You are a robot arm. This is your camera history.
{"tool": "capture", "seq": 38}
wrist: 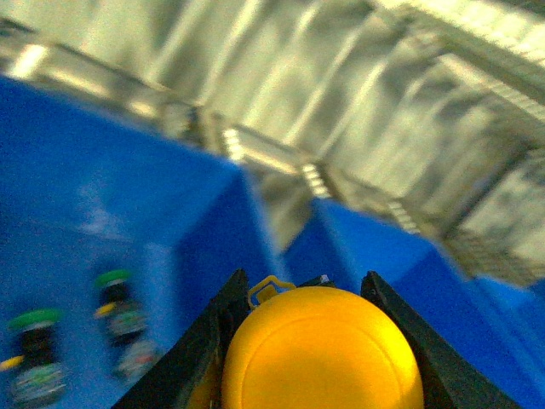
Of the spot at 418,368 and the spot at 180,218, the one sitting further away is the spot at 180,218.
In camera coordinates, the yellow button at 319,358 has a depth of 62 millimetres.
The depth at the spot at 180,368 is 63 millimetres.
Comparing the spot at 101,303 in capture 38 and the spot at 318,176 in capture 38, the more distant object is the spot at 318,176 in capture 38.
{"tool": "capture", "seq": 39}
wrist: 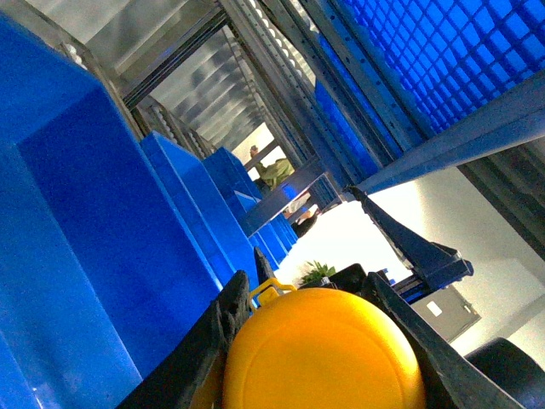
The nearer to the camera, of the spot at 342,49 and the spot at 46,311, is the spot at 46,311.
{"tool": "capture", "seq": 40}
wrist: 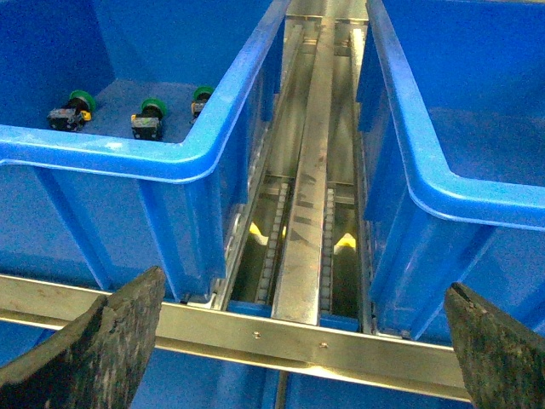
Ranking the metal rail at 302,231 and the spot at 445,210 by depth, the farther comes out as the metal rail at 302,231.
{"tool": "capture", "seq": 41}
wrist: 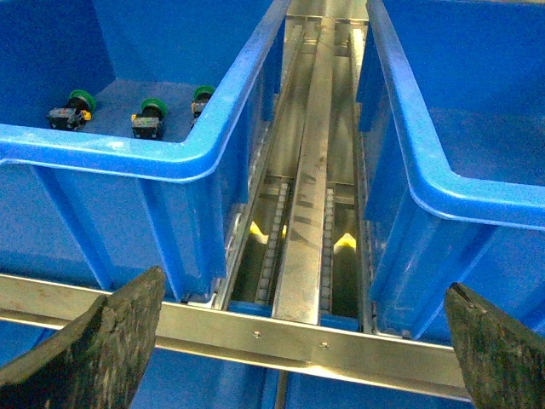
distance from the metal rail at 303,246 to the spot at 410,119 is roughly 160 millimetres
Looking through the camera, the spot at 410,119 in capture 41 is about 212 millimetres away.
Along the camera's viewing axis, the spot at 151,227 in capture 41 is 214 millimetres out.
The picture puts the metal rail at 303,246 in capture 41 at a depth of 329 millimetres.
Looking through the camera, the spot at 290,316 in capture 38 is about 65 millimetres away.
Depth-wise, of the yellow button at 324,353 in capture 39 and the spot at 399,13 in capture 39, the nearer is the yellow button at 324,353 in capture 39.
